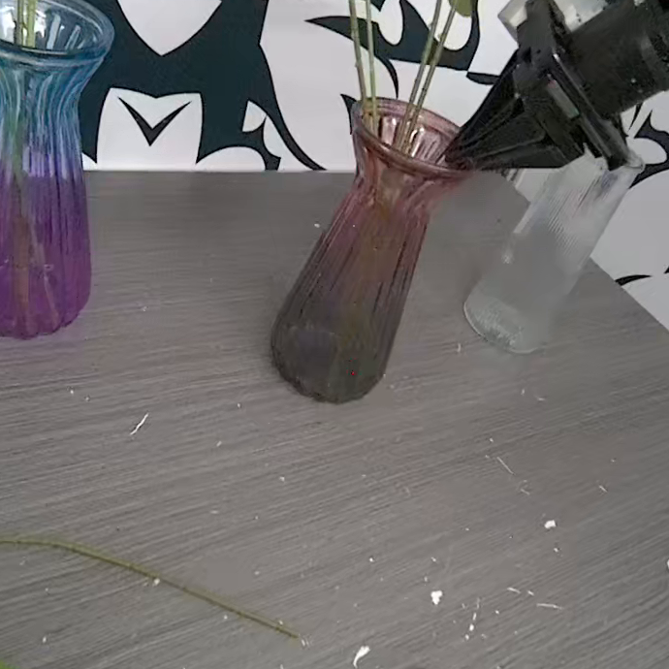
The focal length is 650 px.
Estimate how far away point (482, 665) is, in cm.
42.4
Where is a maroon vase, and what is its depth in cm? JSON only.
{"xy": [337, 321], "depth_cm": 51.6}
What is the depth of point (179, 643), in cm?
38.3
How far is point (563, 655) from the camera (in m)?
0.45
